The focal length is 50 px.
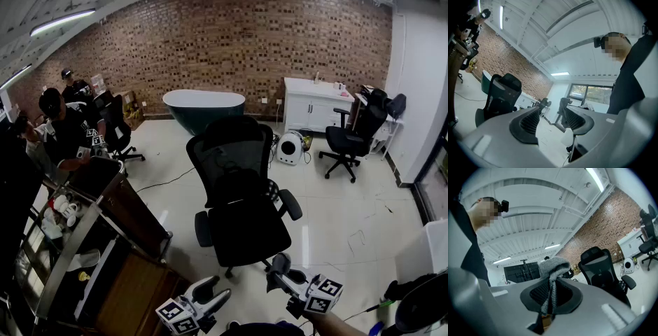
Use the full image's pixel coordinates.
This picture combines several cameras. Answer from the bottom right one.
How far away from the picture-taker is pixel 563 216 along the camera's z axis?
1834 mm

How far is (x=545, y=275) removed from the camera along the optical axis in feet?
0.321

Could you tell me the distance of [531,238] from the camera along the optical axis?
7.395 feet

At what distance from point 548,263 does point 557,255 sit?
16.971ft

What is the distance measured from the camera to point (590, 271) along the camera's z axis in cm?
59.4

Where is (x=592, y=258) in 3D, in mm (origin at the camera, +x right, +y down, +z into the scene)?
(550, 92, 587)

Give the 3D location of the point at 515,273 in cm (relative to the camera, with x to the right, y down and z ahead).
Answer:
(-102.7, 59.0, 109.9)

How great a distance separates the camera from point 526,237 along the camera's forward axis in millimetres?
2041

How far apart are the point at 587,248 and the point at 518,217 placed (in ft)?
10.867

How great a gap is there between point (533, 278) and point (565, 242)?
3.223m

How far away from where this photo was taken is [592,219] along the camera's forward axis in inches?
69.48

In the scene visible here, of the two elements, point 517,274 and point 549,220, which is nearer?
point 517,274

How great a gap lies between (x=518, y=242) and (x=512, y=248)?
1.800 ft

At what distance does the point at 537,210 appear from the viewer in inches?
39.75

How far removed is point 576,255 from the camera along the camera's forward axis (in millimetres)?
3137

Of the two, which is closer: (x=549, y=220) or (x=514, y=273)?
(x=514, y=273)

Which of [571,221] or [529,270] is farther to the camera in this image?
[571,221]
